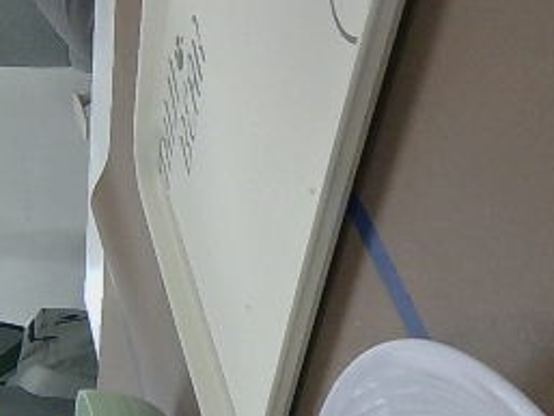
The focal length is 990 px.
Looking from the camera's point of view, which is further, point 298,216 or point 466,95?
point 298,216

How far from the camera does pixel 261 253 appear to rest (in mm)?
430

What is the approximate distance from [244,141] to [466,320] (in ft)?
0.66

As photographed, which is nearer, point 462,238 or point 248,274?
point 462,238

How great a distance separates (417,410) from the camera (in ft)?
0.73

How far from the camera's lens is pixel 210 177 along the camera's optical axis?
50.8 cm

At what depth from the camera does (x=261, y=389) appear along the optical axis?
17.44 inches

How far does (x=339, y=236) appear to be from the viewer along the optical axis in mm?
347

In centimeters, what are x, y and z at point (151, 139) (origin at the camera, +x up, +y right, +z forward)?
(4.2, -7.5, 63.5)

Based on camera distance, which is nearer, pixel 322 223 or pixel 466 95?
pixel 466 95

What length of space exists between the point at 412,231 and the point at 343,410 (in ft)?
0.20

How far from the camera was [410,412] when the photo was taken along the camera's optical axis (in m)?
0.23

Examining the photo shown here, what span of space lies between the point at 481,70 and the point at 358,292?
0.358ft

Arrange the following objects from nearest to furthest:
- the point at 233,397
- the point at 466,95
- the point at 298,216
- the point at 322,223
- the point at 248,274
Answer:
the point at 466,95, the point at 322,223, the point at 298,216, the point at 248,274, the point at 233,397

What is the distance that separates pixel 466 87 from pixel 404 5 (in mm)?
39

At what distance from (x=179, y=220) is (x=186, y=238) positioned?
1.4 cm

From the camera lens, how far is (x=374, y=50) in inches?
11.43

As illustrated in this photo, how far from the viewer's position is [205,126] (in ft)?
1.68

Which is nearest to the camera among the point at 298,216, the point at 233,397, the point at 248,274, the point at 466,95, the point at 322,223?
the point at 466,95

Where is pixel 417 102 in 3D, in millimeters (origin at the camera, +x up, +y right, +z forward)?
(30, 40, 284)

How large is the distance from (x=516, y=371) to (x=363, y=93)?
0.10 meters

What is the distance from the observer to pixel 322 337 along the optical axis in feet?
1.22

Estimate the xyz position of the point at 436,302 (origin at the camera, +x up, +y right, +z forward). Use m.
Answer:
(-0.027, 0.045, 0.279)
